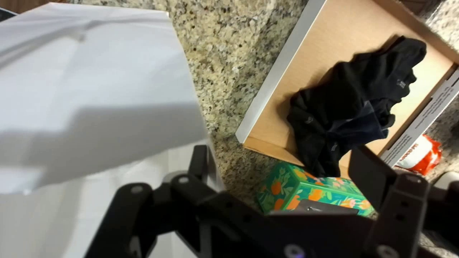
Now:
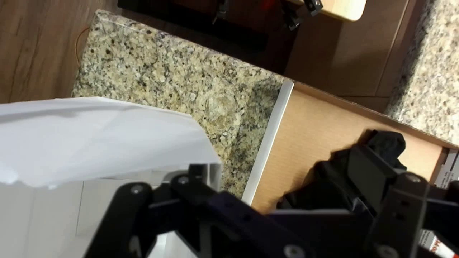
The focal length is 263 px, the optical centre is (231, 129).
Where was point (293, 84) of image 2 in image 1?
out of view
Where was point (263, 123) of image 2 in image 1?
[297, 11]
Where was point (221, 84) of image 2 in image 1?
out of view
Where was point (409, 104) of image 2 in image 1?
[443, 12]
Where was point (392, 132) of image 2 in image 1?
[418, 40]
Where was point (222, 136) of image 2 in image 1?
[252, 20]
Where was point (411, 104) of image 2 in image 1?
[446, 12]
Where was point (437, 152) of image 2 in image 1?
[447, 67]
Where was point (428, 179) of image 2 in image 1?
[428, 92]
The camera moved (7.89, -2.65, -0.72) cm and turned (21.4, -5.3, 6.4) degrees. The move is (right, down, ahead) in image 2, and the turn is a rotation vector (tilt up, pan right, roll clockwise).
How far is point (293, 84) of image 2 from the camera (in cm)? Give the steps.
Same point in image 1: out of view, so can't triangulate
Depth by eye ≈ 43.8 cm
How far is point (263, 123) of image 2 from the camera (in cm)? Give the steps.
Same point in image 1: (297, 11)
Lens distortion: small
With the camera's turn undone = (297, 11) rotated by (-21.4, 5.3, -6.4) degrees = (309, 107)
Disparity in x = 309 - 263 = 46 px
Pixels from centre = 309 - 231 = 78 px
Depth = (focal length * move right - pixels from centre * move ahead) / disparity = (263 * 7.89 - 78 * (-0.72)) / 46 = (2075.07 - (-56.16)) / 46 = 2131.23 / 46 = 46.3 cm
